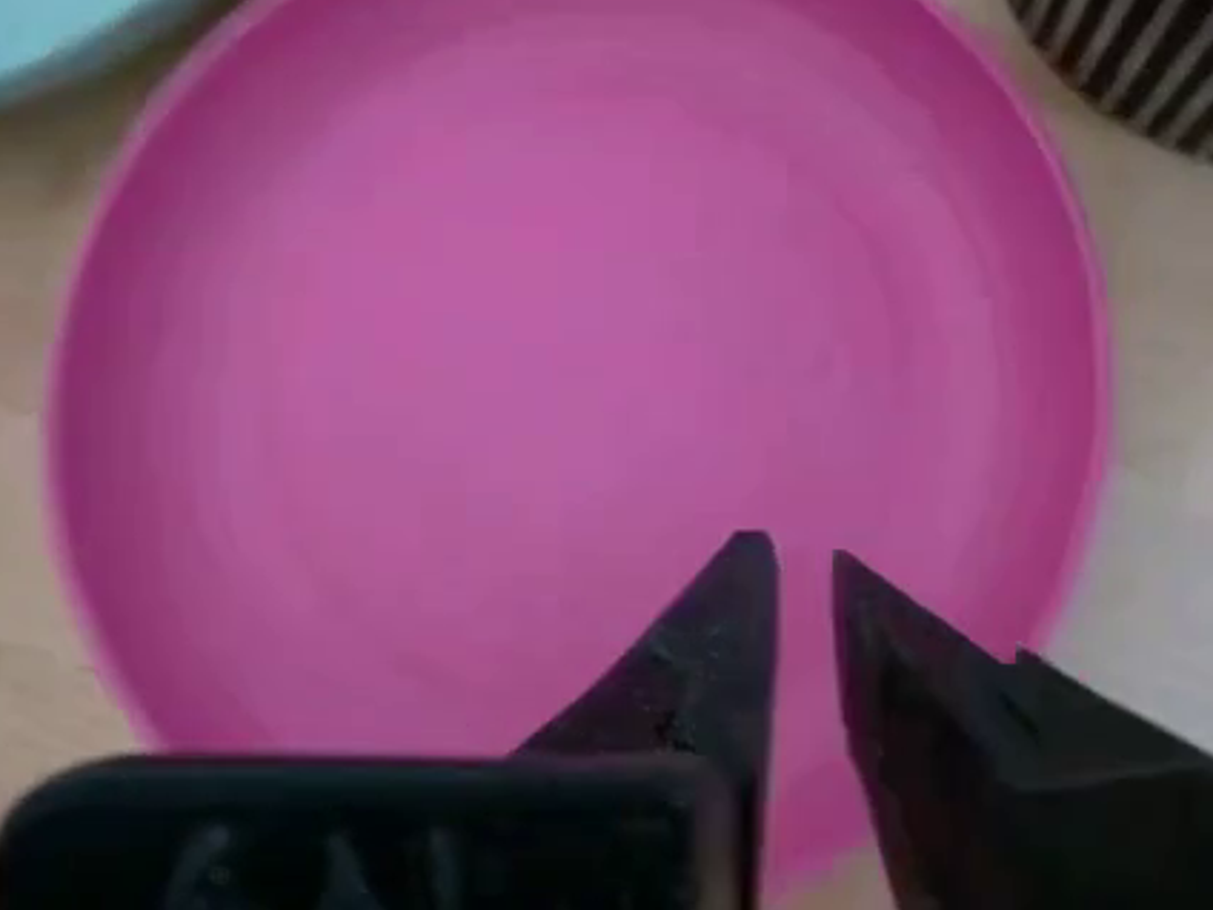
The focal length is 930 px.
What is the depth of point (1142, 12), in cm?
15.8
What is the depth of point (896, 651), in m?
0.08
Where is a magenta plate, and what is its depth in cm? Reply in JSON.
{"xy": [585, 316], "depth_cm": 18.7}
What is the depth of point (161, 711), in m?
0.16
